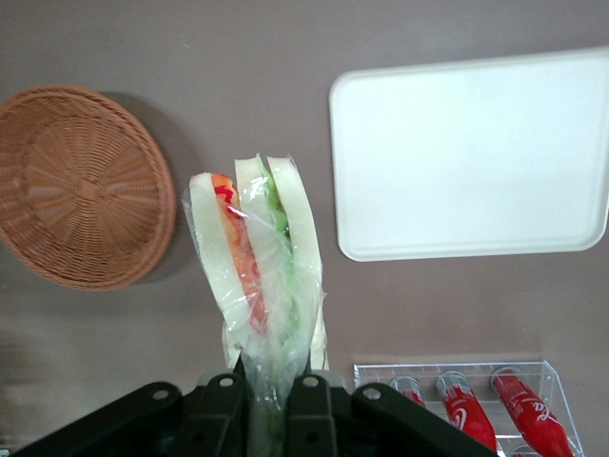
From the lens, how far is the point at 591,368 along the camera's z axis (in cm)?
59.1

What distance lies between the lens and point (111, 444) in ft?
0.299

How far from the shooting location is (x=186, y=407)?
4.33 inches

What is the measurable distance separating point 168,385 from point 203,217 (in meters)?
0.067

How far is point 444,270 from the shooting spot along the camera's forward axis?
0.564m

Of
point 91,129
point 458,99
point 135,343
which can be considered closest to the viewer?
point 458,99

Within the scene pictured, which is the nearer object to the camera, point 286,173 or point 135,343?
point 286,173

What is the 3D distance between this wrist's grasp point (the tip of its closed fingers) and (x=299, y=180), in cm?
7.8

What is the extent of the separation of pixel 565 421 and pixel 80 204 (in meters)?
0.864

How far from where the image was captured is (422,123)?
50.5 centimetres

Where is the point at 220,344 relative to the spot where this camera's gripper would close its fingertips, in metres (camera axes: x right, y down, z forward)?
(-0.137, 0.137, 0.468)

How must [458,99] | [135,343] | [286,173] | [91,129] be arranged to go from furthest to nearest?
[135,343]
[91,129]
[458,99]
[286,173]

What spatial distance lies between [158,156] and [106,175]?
117mm

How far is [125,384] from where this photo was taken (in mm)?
671

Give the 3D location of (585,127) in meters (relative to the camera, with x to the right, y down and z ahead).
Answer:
(0.373, -0.142, 0.491)

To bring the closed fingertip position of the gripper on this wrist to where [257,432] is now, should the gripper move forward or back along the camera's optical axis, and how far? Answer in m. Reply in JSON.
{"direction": "back", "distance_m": 0.046}

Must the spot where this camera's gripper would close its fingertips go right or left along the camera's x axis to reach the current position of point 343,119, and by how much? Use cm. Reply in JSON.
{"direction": "right", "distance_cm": 6.3}

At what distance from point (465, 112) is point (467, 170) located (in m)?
0.079

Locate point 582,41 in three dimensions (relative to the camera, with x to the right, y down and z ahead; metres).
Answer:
(0.348, -0.242, 0.465)

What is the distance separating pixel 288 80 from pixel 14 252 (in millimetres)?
481

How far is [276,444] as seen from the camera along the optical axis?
0.117 metres

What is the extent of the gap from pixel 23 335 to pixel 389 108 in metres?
0.733

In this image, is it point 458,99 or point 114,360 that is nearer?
point 458,99

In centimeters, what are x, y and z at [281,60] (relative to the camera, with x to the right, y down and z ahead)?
(-3.5, -23.4, 49.8)

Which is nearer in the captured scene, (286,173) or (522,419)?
(286,173)

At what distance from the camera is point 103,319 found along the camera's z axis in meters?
0.636

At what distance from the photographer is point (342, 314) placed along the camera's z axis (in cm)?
59.8
